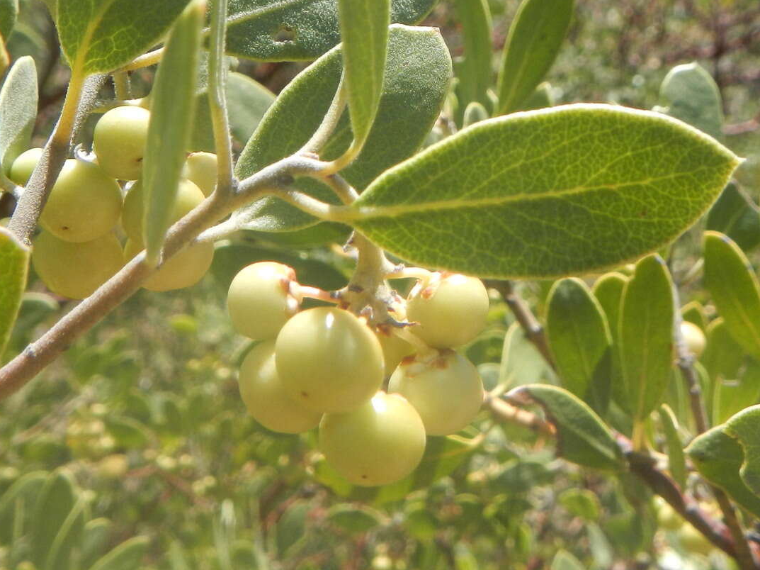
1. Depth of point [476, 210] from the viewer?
68 mm.
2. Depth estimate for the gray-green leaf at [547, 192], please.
68 mm.
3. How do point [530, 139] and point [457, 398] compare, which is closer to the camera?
Point [530, 139].
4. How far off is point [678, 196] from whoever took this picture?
65 mm.
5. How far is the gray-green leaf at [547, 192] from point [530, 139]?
4 mm.
